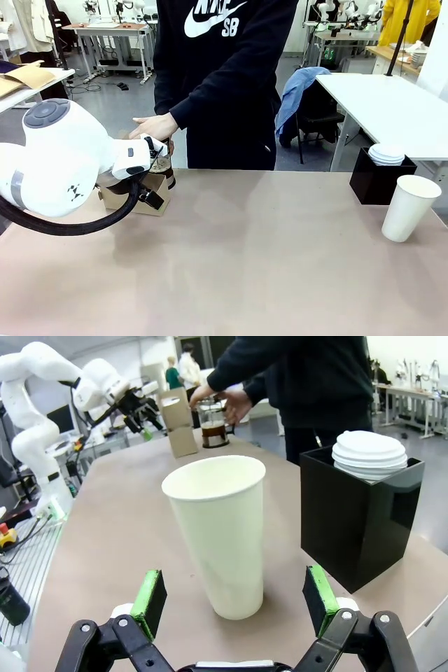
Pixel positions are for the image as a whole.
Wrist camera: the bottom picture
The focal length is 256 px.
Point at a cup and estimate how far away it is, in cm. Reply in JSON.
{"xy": [220, 535], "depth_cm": 19.8}
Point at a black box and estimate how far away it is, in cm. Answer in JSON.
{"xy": [357, 522], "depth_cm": 23.0}
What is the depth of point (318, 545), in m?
0.313
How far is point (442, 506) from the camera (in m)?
1.752
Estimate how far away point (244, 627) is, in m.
0.260
